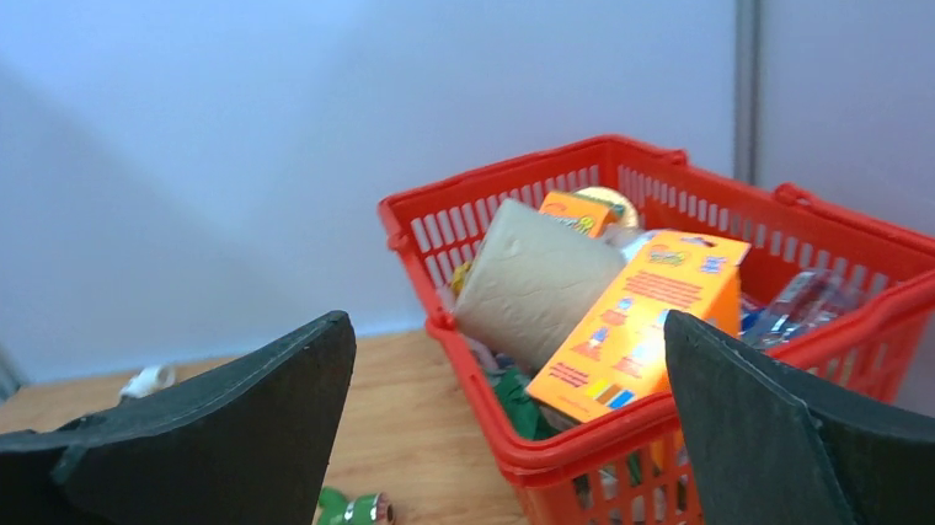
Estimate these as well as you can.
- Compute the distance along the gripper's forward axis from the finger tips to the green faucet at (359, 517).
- 0.04 m along the approach axis.
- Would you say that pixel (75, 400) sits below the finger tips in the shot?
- Yes.
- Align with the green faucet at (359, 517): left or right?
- Confirmed: left.
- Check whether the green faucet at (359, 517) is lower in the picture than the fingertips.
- Yes.
